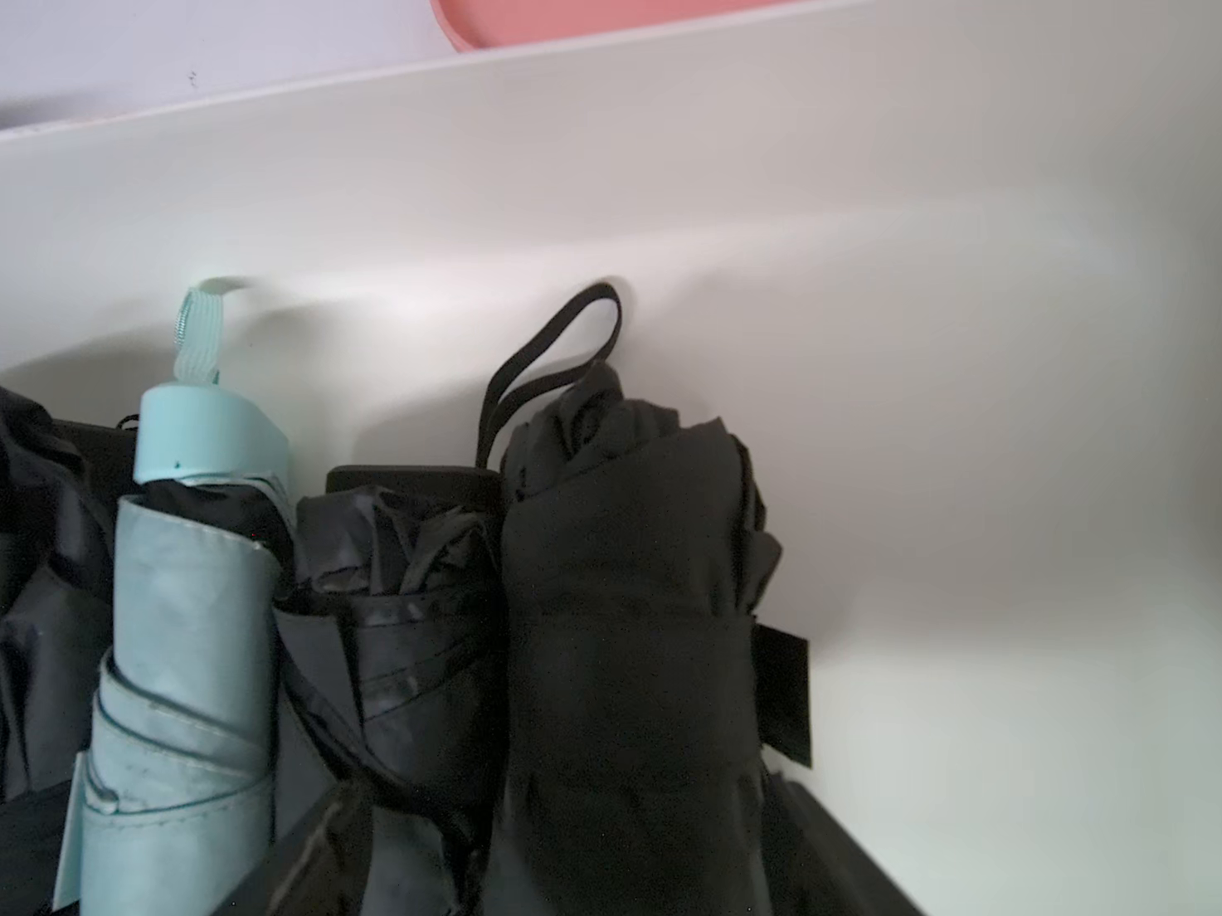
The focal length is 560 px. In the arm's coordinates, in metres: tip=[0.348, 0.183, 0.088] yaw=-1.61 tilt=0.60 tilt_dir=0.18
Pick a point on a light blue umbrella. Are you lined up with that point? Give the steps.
Light blue umbrella: at (167, 831)
Spot straight below the gripper: (575, 775)
Error right in the picture ≈ -0.086 m
Error up in the picture ≈ -0.014 m
Picture right, in the arm's axes = (cos(yaw), sin(yaw)) = (cos(-1.61), sin(-1.61)) = (-0.039, -0.999)
Picture up, in the arm's axes = (-sin(yaw), cos(yaw)) = (0.999, -0.039)
Move = error right × picture right + error up × picture up = -0.086 × (-0.039, -0.999) + (-0.014) × (0.999, -0.039) = (-0.011, 0.086) m
Goal = tip + move = (0.348, 0.183) + (-0.011, 0.086) = (0.337, 0.269) m
Length of the move = √((-0.011)² + 0.086²) = 0.087 m
Lined up (within 0.02 m)? 0.087 ≥ 0.02, so no
